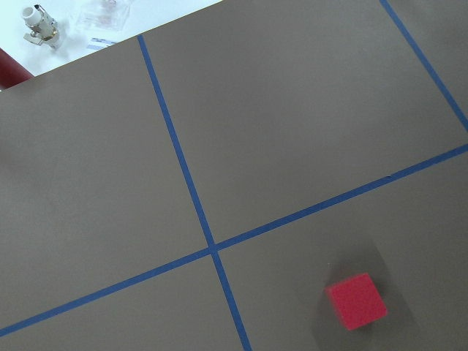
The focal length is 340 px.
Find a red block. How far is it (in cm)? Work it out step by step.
Position in the image: (355, 297)
Edge pixels: (335, 311), (377, 290)
Apparent span = sqrt((377 - 335)^2 + (311 - 290)^2) = 47 px
True span ≈ 5.3 cm
Depth = focal length * true span / apparent span = 340 * 5.3 / 47 = 38.3 cm
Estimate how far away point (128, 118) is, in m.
0.551
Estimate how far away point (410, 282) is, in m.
0.434
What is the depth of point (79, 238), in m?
0.506
